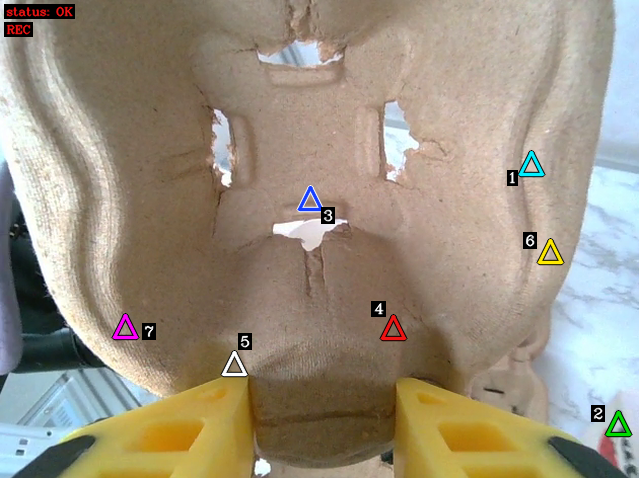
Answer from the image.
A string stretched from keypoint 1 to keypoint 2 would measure twenty-five centimetres.
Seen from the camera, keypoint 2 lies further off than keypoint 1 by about seventeen centimetres.
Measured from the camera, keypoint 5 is nine centimetres away.
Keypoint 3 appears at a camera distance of eleven centimetres.
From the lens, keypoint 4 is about nine centimetres away.
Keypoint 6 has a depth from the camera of eight centimetres.
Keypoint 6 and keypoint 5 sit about seven centimetres from each other.
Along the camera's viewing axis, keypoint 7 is eight centimetres out.
